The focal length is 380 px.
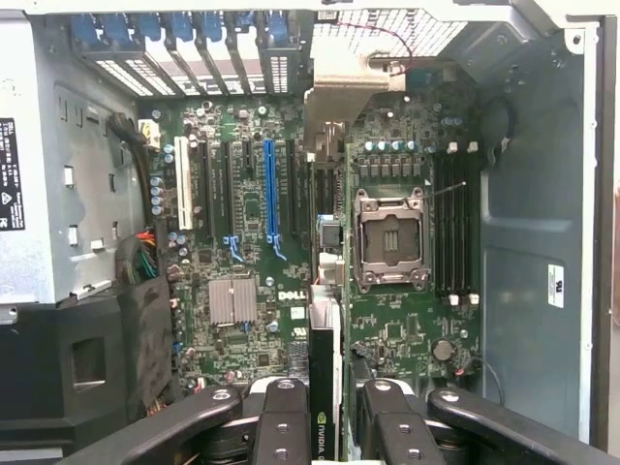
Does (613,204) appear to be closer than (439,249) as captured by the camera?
Yes

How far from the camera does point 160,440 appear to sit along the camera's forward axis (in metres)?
0.081

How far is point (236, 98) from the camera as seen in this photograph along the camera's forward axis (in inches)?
14.29

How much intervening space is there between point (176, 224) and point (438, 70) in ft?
0.943

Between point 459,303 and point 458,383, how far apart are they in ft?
0.297

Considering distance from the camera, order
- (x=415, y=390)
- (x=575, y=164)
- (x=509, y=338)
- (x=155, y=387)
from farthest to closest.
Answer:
1. (x=415, y=390)
2. (x=509, y=338)
3. (x=155, y=387)
4. (x=575, y=164)

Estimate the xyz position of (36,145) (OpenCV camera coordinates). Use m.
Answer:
(-0.158, -0.053, 0.218)

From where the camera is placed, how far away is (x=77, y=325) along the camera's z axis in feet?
0.761

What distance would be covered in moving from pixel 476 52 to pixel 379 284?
218mm

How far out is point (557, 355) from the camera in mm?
273

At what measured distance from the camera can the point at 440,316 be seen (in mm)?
387

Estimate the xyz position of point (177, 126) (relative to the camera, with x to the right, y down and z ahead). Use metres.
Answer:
(-0.125, -0.105, 0.361)

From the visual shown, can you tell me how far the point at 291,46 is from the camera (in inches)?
10.11

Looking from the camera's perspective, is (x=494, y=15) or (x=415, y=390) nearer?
(x=494, y=15)

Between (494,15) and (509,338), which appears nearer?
(494,15)

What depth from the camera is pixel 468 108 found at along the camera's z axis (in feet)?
1.221

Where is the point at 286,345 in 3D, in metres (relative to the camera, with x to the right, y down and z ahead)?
(-0.023, 0.109, 0.382)

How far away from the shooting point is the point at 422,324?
38.6 centimetres

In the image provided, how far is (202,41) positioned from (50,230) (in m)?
0.153

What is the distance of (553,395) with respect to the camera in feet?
0.911

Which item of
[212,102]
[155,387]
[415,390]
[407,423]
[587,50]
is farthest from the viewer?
[415,390]

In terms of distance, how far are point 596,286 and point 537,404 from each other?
12.0 centimetres

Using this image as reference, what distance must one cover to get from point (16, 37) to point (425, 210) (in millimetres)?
336
